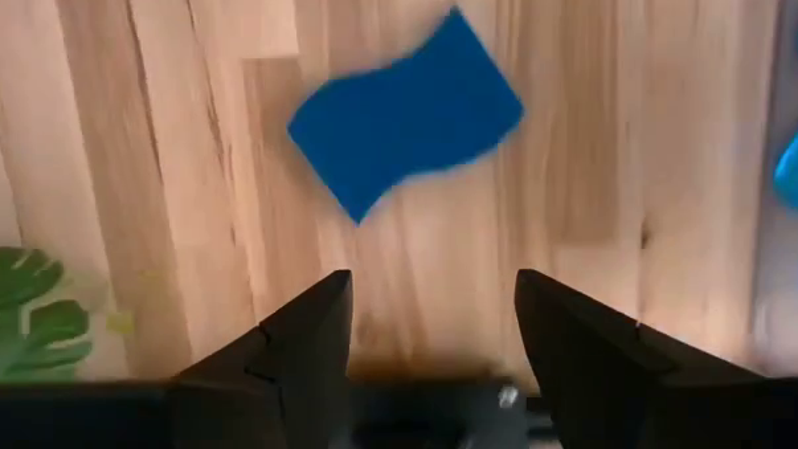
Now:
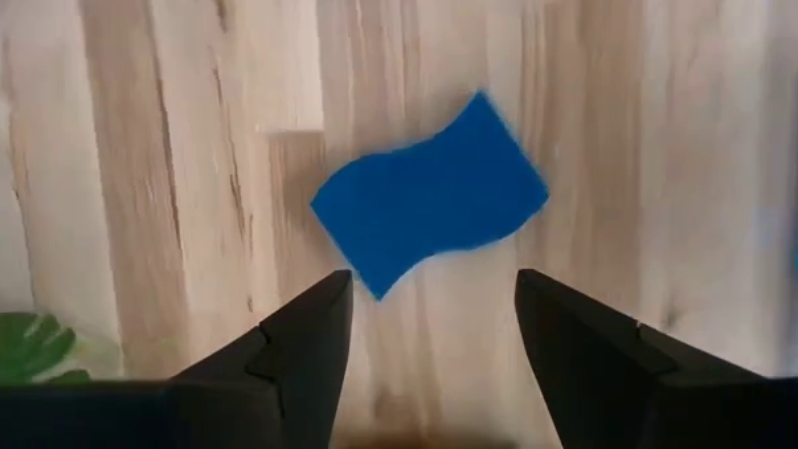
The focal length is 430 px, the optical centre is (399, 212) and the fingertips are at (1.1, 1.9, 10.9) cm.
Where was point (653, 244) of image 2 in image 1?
[628, 161]
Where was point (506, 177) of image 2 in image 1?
[480, 93]
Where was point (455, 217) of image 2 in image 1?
[430, 135]
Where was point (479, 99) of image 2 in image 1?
[455, 15]
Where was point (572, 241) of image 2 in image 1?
[548, 157]
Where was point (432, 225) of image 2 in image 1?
[407, 144]
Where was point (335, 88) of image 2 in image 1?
[308, 12]
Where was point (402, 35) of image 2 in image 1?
out of view
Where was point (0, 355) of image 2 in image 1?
out of view
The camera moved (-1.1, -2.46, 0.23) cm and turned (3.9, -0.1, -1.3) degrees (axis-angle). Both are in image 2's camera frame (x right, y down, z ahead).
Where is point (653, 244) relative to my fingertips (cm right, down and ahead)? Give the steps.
Same point in image 1: (628, 161)
Lens distortion: small
Without the rotation = (628, 161) rotated by (-3.9, 0.1, 1.3) degrees = (629, 196)
Parallax in y = 196 - 244 = -48 px
Pixels from centre = 196 - 212 = -16 px
Depth = (focal length * move down - pixels from centre * move ahead) / parallax = (430 * (-2.46) - (-16) * 0.23) / (-48) = (-1057.8 - (-3.68)) / (-48) = -1054.12 / (-48) = 22.0 cm
Right of the camera: about 13.1 cm
Down from the camera: about 1.7 cm
Offset = (right, down, depth) - fingertips = (13.1, 1.7, 22.0) - (1.1, 1.9, 10.9) = (12.0, -0.2, 11.1) cm
Would closing now pinch that exact spot? no
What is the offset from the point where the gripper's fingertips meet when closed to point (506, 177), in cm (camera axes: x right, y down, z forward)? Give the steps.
Same point in image 1: (480, 93)
Lens distortion: small
Without the rotation = (480, 93) rotated by (-3.9, 0.1, 1.3) degrees = (482, 126)
Parallax in y = 126 - 177 = -51 px
Pixels from centre = 126 - 212 = -86 px
Depth = (focal length * move down - pixels from centre * move ahead) / parallax = (430 * (-2.46) - (-86) * 0.23) / (-51) = (-1057.8 - (-19.78)) / (-51) = -1038.02 / (-51) = 20.4 cm
Right of the camera = (x - centre x) * depth / focal length = (506 - 399) * 20.4 / 430 = 5.1 cm
Down from the camera = (y - centre y) * depth / focal length = (177 - 212) * 20.4 / 430 = -1.7 cm
Offset = (right, down, depth) - fingertips = (5.1, -1.7, 20.4) - (1.1, 1.9, 10.9) = (4.0, -3.6, 9.5) cm
Would closing now pinch that exact spot? no
